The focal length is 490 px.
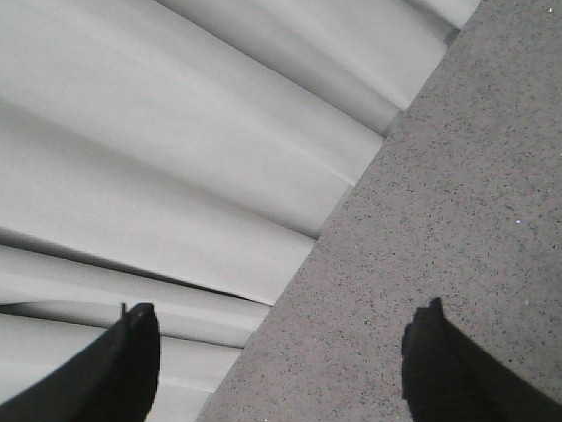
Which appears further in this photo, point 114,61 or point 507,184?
point 507,184

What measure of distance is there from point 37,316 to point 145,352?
0.486 metres

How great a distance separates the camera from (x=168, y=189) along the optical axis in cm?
52.0

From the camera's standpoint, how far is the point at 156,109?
0.482 meters

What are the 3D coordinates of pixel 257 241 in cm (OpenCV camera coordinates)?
(-2.8, 3.7, 58.4)

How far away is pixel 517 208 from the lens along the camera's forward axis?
460mm

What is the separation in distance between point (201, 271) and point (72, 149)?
7.52 inches

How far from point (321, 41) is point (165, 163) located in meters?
0.208

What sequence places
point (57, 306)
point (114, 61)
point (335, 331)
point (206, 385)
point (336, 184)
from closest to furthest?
point (114, 61) < point (57, 306) < point (335, 331) < point (336, 184) < point (206, 385)

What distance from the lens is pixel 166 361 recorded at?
1.976 ft

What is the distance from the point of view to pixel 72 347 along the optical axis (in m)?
0.526

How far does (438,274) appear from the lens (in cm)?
49.4

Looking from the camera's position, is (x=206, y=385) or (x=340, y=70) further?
(x=206, y=385)

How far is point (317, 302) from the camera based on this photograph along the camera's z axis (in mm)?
597

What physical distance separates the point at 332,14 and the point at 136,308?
447 millimetres

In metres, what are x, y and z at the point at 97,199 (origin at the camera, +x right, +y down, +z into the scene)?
(-0.177, -0.012, 0.477)

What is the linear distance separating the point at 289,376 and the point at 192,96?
1.121 feet

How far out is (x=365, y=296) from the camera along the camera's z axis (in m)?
0.548

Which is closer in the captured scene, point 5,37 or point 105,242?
point 5,37

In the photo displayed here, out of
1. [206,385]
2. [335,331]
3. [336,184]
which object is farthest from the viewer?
[206,385]

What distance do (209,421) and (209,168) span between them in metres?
0.347

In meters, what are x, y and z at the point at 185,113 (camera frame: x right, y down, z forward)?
(-0.097, -0.098, 0.493)

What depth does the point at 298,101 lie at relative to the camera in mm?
518
